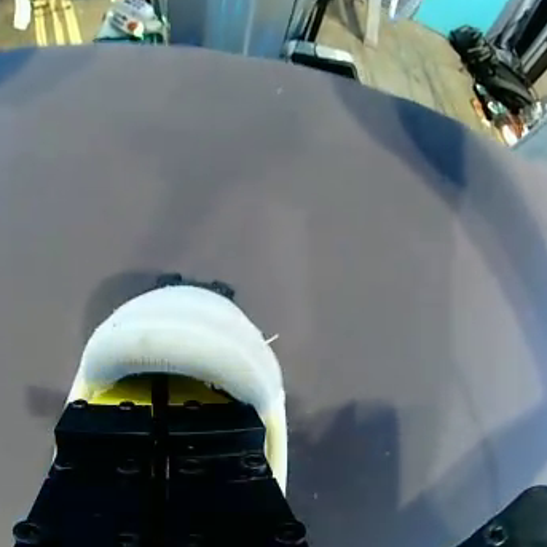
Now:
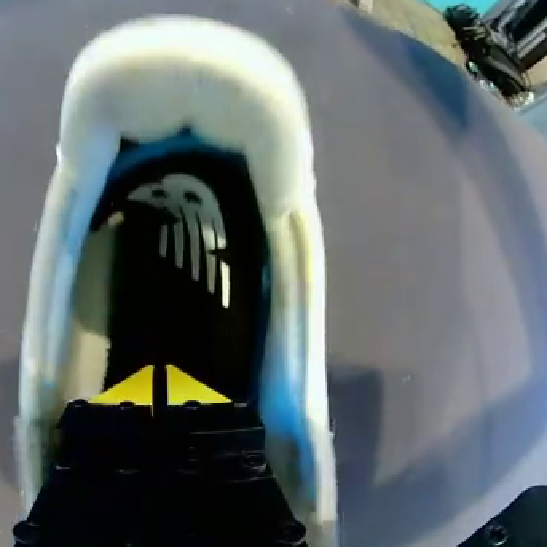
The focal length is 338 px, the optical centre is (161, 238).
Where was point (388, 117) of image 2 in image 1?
[377, 195]
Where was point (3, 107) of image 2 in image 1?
[14, 207]
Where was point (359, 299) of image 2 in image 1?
[340, 379]
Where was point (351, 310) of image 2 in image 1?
[332, 390]
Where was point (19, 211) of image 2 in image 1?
[33, 308]
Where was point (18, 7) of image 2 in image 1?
[23, 98]
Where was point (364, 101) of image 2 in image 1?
[353, 182]
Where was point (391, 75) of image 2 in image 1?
[383, 147]
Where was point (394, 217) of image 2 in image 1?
[379, 299]
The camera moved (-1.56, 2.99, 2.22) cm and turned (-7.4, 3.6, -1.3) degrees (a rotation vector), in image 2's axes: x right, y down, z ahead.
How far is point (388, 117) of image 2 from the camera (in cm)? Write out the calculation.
In image 1: (377, 195)
Lens distortion: too large to triangulate
Estimated depth: about 18.3 cm
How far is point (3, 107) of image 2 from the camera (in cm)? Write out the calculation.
In image 1: (14, 207)
Lens distortion: too large to triangulate
Estimated depth: about 17.8 cm
